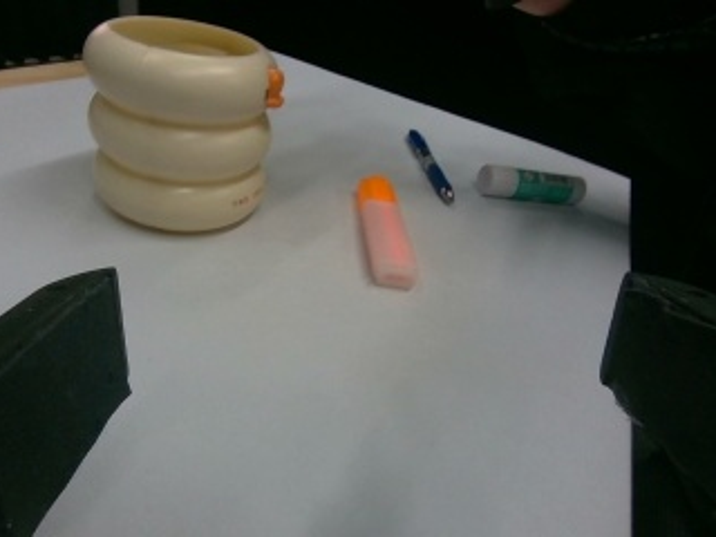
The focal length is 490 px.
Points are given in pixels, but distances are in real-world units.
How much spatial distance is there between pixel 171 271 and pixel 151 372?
6.9 cm

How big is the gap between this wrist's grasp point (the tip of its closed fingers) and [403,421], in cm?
11.2

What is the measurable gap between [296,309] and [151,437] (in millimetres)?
98

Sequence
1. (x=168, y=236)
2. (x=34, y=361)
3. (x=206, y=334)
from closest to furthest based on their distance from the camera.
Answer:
(x=34, y=361), (x=206, y=334), (x=168, y=236)

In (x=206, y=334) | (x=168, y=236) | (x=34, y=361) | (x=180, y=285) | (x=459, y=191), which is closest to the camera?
(x=34, y=361)

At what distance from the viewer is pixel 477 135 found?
56.9 cm

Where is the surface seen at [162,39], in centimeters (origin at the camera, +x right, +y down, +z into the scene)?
(-11.9, -13.9, 28.4)

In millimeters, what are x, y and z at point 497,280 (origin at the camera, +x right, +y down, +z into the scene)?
(89, 8, 321)

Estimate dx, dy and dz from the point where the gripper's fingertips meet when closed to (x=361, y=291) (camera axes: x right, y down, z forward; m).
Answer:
(0.001, 0.006, 0.161)

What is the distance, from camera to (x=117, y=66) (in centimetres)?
22.0

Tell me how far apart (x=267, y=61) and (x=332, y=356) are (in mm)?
161

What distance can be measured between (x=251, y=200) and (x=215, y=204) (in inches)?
1.12

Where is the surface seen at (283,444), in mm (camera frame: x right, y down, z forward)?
(-29, 68, 185)

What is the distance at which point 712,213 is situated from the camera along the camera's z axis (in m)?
0.428

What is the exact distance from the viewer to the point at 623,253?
403 mm

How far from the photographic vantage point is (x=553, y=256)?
0.368 metres

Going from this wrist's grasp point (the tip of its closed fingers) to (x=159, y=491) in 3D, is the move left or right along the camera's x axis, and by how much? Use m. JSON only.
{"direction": "left", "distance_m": 0.067}

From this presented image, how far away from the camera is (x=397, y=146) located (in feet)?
1.581

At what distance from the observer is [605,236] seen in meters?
0.421

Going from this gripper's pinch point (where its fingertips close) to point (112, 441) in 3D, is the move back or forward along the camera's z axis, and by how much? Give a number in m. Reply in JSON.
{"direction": "forward", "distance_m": 0.053}

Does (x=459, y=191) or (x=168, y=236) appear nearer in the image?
(x=168, y=236)

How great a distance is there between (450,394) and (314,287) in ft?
0.300

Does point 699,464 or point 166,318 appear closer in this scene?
point 699,464

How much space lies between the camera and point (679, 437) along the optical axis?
76mm

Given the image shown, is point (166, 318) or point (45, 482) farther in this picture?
point (166, 318)

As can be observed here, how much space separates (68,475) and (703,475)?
3.65 inches

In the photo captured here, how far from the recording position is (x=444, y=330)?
266 mm
